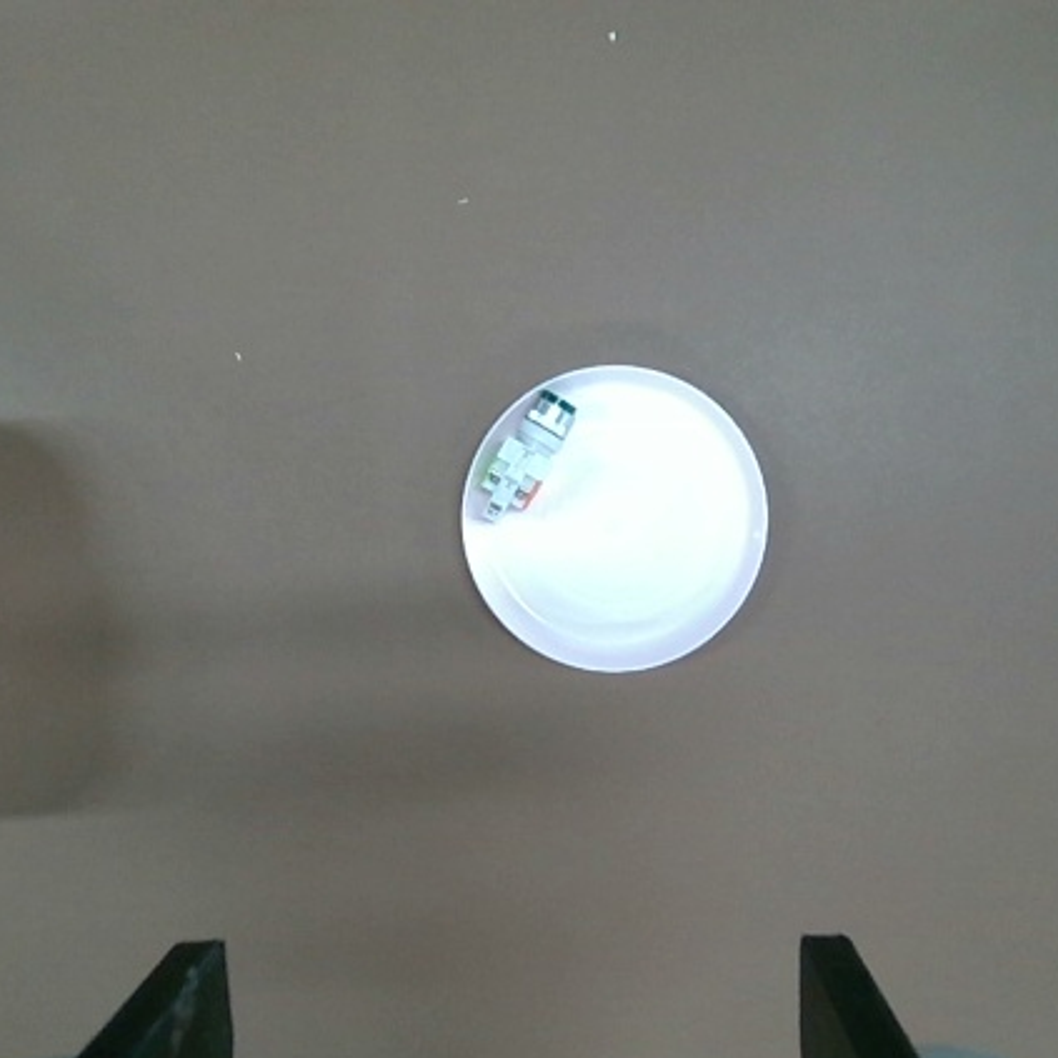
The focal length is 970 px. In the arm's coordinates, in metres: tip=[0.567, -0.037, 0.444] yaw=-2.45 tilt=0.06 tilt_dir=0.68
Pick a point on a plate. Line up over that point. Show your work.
Plate: pixel (631, 561)
Spot straight below the gripper: (596, 617)
Gap right in the image: about 0.022 m
Gap up in the image: about 0.035 m
Image right, in the arm's axes = (cos(yaw), sin(yaw)) = (cos(-2.45), sin(-2.45)) = (-0.770, -0.638)
Image up, in the arm's axes = (-sin(yaw), cos(yaw)) = (0.638, -0.770)
Move = gap right * image right + gap up * image up = 0.022 * (-0.770, -0.638) + 0.035 * (0.638, -0.770) = (0.005, -0.041) m
New position = tip + move = (0.567, -0.037) + (0.005, -0.041) = (0.572, -0.078) m
Distance to move = sqrt(0.005^2 + (-0.041)^2) = 0.041 m
Lined up already (within 0.02 m)? 0.041 >= 0.02, so no
